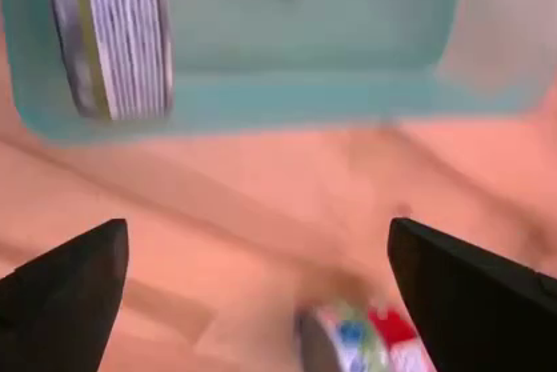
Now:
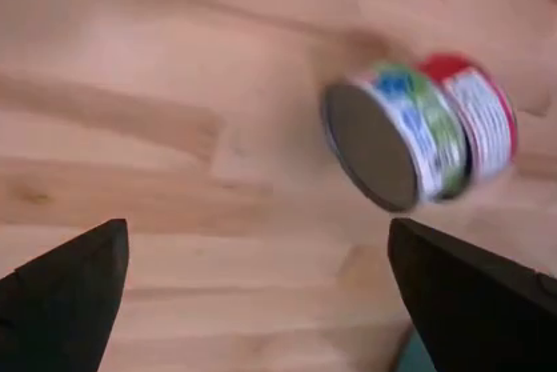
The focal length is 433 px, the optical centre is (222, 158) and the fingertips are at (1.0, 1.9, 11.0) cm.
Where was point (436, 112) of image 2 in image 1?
[377, 370]
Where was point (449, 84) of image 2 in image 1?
[396, 348]
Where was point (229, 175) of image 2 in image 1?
[209, 353]
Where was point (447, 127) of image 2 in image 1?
out of view
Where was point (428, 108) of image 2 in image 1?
[372, 365]
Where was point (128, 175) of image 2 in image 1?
[128, 340]
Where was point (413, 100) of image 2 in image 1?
[363, 353]
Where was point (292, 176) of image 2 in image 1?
[258, 362]
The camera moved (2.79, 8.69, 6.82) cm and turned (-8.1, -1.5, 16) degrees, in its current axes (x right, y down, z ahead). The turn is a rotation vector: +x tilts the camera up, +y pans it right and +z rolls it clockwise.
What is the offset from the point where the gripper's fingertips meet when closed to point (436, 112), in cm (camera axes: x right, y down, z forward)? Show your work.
In image 1: (377, 370)
Lens distortion: small
Without the rotation = (377, 370) rotated by (8.1, 1.5, -16) degrees = (424, 252)
Shift in y = 252 − 112 = 140 px
Pixels from centre = 252 − 158 = 94 px
Depth = (focal length × move down − pixels from centre × move ahead) ÷ shift = (433 × 8.69 − 94 × 6.82) ÷ 140 = (3762.77 − 641.08) ÷ 140 = 3121.69 ÷ 140 = 22.3 cm
Right of the camera = (x − centre x) × depth ÷ focal length = (436 − 222) × 22.3 ÷ 433 = 11.0 cm
Down from the camera = (y − centre y) × depth ÷ focal length = (112 − 158) × 22.3 ÷ 433 = -2.4 cm
From the fingertips = (right, down, depth) − fingertips = (11.0, -2.4, 22.3) − (1.0, 1.9, 11.0) = (10.0, -4.3, 11.3) cm
Between the fingers? no
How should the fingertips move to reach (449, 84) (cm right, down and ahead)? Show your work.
In image 1: (396, 348)
Lens distortion: small
Without the rotation = (396, 348) rotated by (8.1, 1.5, -16) degrees = (438, 227)
Shift in y = 227 − 84 = 143 px
Pixels from centre = 227 − 158 = 69 px
Depth = (focal length × move down − pixels from centre × move ahead) ÷ shift = (433 × 8.69 − 69 × 6.82) ÷ 143 = (3762.77 − 470.58) ÷ 143 = 3292.19 ÷ 143 = 23.0 cm
Right of the camera ≈ 12.2 cm
Down from the camera ≈ -4.0 cm
From the fingertips = (right, down, depth) − fingertips = (12.2, -4.0, 23.0) − (1.0, 1.9, 11.0) = (11.2, -5.9, 12.0) cm
Between the fingers? no
